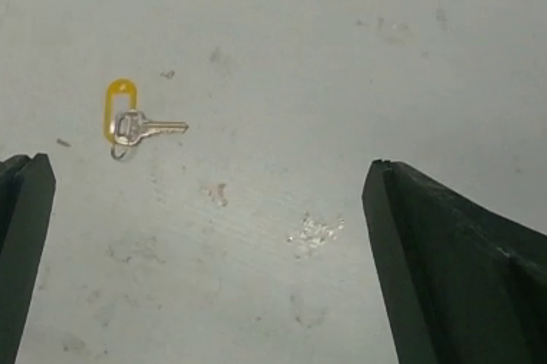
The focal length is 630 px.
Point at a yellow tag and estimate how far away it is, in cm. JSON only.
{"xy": [123, 88], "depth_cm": 46.3}
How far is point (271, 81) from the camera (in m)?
0.43
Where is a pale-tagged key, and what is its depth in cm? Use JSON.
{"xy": [136, 127], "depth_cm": 44.8}
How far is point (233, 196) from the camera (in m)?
0.41
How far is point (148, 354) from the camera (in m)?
0.39
